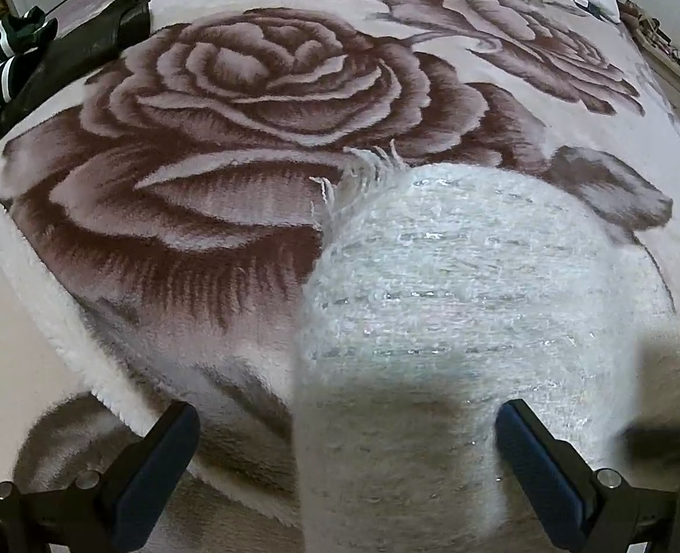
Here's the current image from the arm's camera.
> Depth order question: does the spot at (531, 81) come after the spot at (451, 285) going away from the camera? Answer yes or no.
yes
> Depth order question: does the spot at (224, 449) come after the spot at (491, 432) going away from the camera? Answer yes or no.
yes
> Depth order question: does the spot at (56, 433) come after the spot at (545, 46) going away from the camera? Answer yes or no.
no
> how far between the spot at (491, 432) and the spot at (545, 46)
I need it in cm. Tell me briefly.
Straight line: 60.9 cm.
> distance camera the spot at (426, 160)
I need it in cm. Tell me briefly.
Approximately 27.3 cm.
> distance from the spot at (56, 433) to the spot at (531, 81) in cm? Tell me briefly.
58.9 cm
